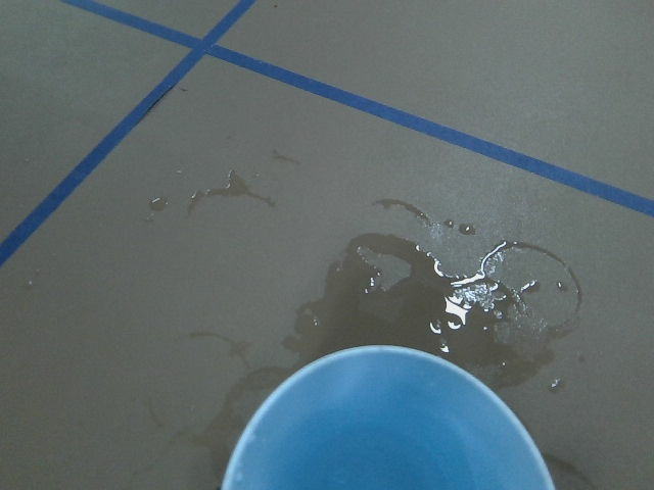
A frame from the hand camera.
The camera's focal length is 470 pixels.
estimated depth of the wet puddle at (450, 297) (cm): 21.8
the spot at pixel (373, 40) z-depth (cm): 30.6
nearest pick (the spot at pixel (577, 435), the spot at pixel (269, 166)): spot at pixel (577, 435)
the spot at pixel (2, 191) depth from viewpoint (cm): 25.1
